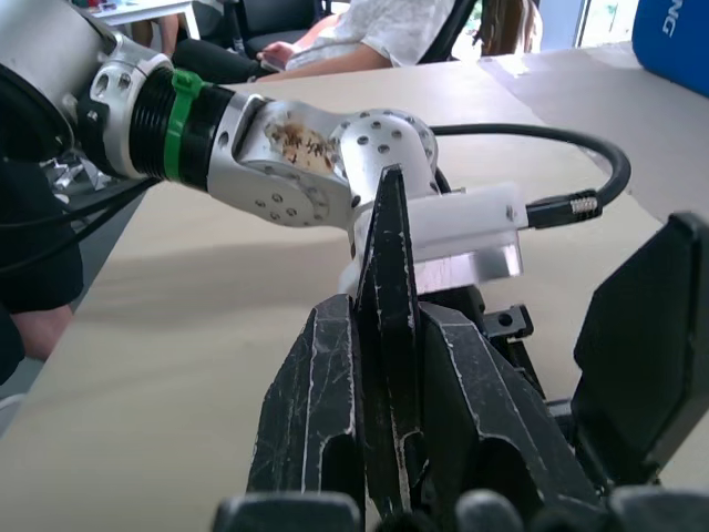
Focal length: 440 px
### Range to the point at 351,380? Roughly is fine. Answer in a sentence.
The range from the camera to the point at 351,380 is 63 millimeters.

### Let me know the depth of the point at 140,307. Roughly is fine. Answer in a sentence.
By my estimate, the point at 140,307 is 277 millimeters from the camera.

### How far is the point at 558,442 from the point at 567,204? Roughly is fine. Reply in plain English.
Straight-line distance, the point at 558,442 to the point at 567,204: 92 millimeters.

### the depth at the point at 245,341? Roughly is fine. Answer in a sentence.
The point at 245,341 appears at a camera distance of 249 millimeters.

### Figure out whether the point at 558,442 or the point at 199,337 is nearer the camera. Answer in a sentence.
Between the point at 199,337 and the point at 558,442, the lens is nearest to the point at 558,442.

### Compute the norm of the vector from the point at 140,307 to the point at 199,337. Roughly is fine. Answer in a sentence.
The Euclidean distance from the point at 140,307 to the point at 199,337 measures 55 millimeters.

